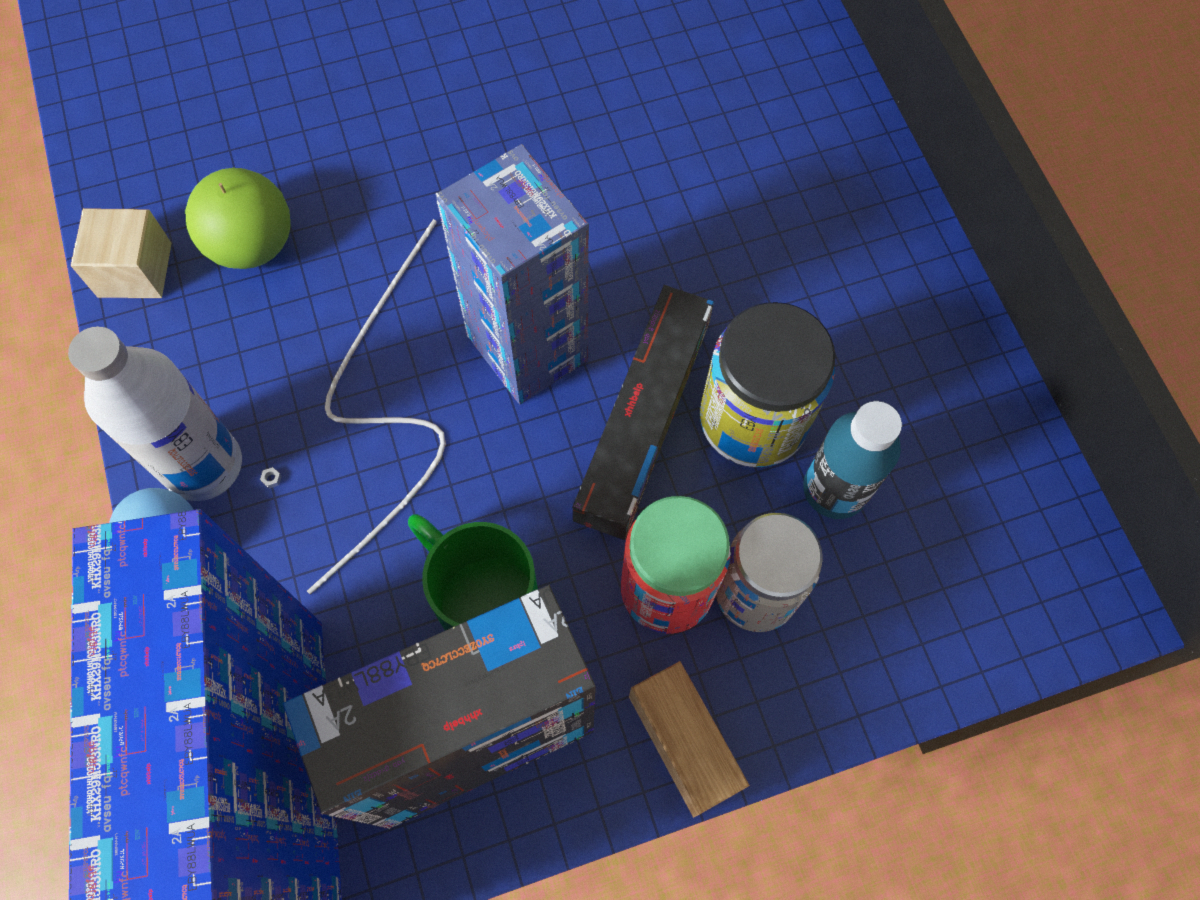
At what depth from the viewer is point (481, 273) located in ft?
2.313

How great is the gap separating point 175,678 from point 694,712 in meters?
0.344

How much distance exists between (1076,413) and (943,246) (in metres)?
0.179

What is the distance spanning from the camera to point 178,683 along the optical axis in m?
0.507

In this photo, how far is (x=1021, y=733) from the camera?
142.3 cm

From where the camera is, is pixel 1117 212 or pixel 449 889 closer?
pixel 449 889

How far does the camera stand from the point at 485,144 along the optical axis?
0.938 metres

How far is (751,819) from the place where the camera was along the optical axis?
1.380 meters

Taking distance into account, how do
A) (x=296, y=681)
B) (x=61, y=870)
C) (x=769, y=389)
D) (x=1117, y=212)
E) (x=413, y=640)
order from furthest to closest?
1. (x=1117, y=212)
2. (x=61, y=870)
3. (x=413, y=640)
4. (x=769, y=389)
5. (x=296, y=681)

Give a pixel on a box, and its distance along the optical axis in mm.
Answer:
[445,714], 563 mm

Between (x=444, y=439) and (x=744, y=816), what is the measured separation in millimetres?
785

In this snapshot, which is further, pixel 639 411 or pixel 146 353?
pixel 639 411

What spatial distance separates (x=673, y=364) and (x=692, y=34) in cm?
35.2

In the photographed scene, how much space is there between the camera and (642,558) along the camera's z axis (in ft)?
2.231

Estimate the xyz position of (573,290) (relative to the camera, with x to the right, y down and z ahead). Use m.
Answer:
(-0.018, -0.109, 0.744)

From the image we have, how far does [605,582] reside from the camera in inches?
31.44

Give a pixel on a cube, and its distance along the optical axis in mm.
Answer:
(121, 253), 835 mm

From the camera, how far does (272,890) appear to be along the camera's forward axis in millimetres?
564

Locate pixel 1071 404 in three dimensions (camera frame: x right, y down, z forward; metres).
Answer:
(0.363, -0.035, 0.834)
